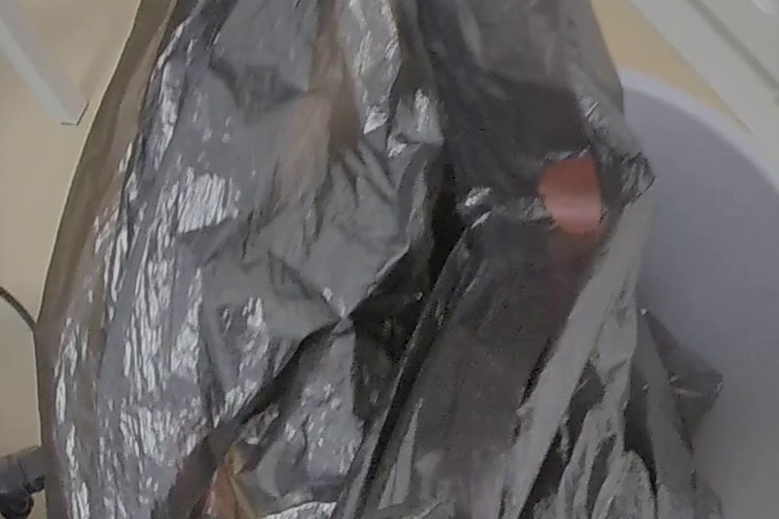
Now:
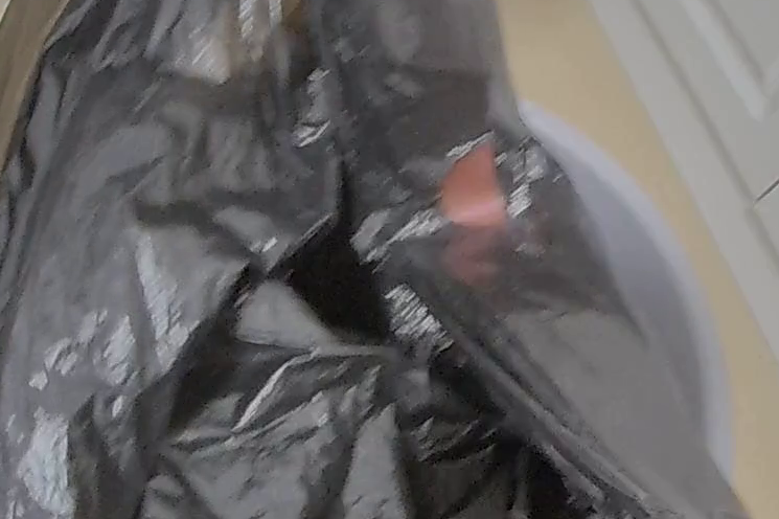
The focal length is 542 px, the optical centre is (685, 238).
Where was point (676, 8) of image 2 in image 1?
out of view
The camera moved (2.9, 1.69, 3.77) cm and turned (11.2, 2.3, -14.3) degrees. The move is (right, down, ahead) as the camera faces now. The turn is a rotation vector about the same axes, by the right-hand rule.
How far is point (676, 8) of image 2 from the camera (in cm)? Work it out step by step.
Same point in image 1: out of view, so can't triangulate
Depth by eye ~ 48.9 cm
